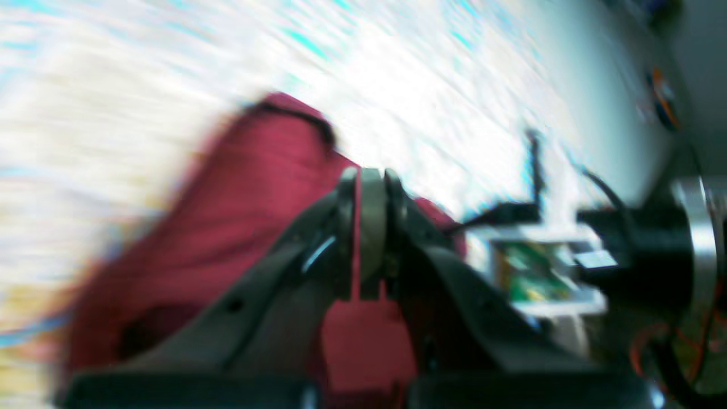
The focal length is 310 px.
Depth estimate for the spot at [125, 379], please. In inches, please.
1.5

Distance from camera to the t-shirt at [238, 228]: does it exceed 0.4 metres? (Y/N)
N

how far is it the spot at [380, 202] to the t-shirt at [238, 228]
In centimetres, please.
12.7

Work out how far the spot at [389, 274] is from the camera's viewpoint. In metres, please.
0.098

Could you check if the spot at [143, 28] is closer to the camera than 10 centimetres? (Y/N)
N

